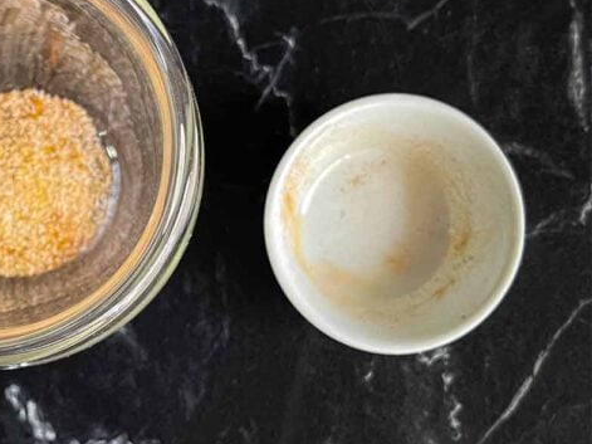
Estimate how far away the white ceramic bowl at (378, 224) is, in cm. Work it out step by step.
Edges: (263, 221), (526, 221)
True size: about 6.4 cm
Apparent size = 526 - 263 = 263 px
Focal length: about 1290 px
Depth = focal length * true size / apparent size = 1290 * 6.4 / 263 = 31.4 cm
